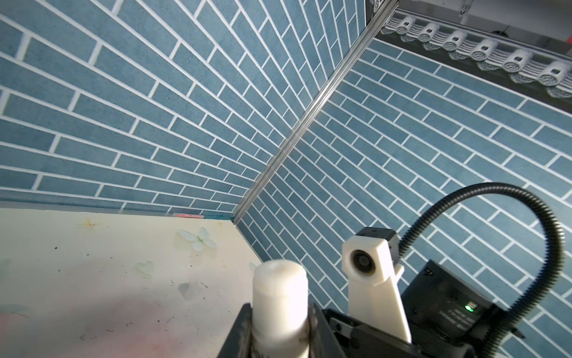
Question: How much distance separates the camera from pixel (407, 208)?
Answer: 59.9 centimeters from the camera.

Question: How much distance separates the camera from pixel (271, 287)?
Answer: 7.5 centimeters from the camera.

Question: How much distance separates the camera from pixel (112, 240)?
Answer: 41.2 centimeters from the camera.

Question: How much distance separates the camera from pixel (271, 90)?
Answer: 59.1 centimeters from the camera.

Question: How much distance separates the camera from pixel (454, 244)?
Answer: 54.1 centimeters from the camera.

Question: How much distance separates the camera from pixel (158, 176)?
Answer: 52.1 centimeters from the camera.

